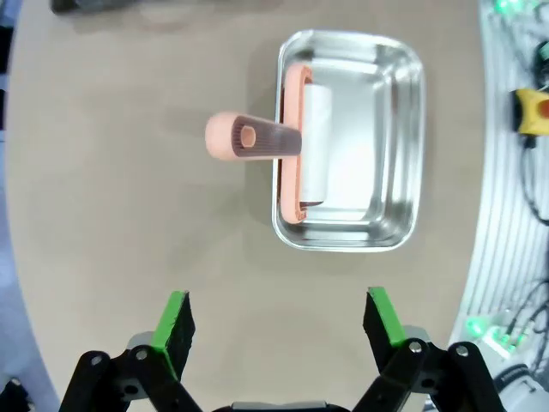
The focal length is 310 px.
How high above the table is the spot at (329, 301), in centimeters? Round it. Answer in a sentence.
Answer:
The spot at (329, 301) is 0 cm above the table.
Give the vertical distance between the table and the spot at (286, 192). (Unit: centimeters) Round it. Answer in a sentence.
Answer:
Measured up from the table, the spot at (286, 192) is at 5 cm.
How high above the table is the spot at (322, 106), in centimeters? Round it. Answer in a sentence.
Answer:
Relative to the table, the height of the spot at (322, 106) is 5 cm.
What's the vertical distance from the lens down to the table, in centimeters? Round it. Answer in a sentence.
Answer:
The lens's height over the table is 30 cm.
